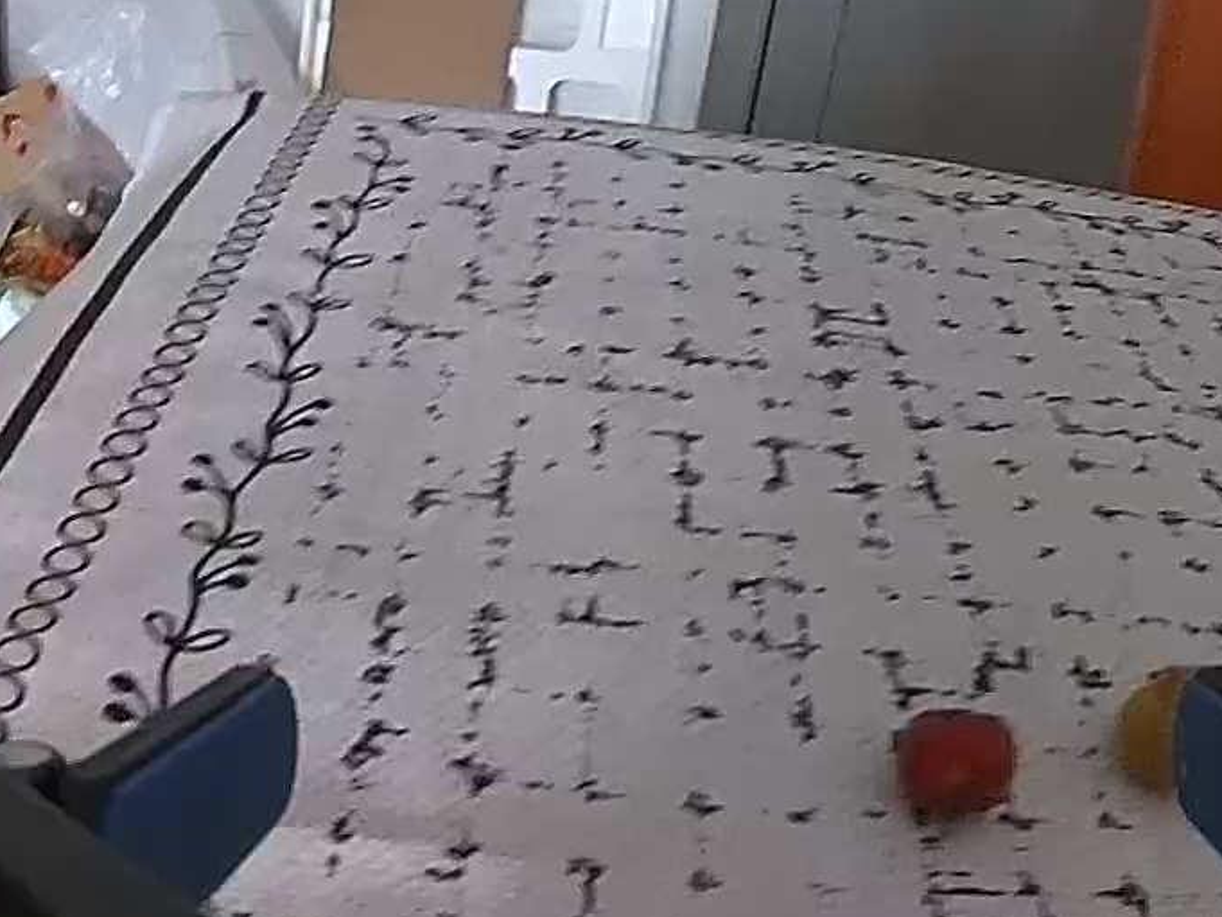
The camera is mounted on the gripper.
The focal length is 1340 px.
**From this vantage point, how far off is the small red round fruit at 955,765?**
251 mm

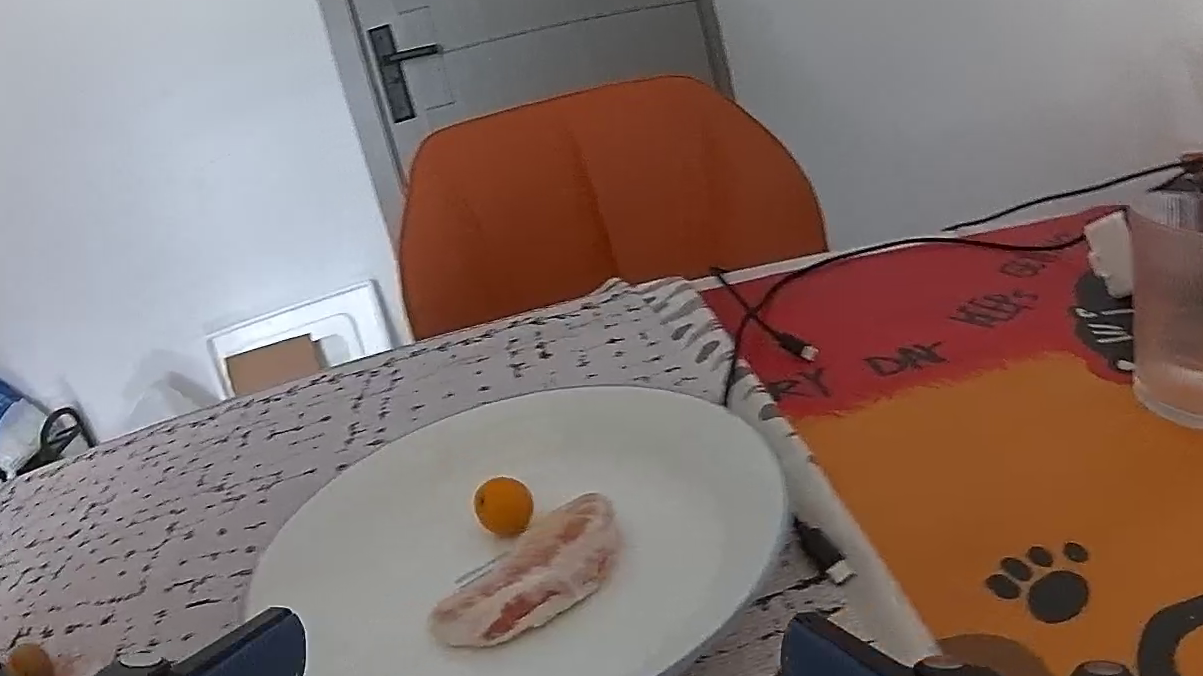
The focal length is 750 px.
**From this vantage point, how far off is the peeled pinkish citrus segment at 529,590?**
258 mm

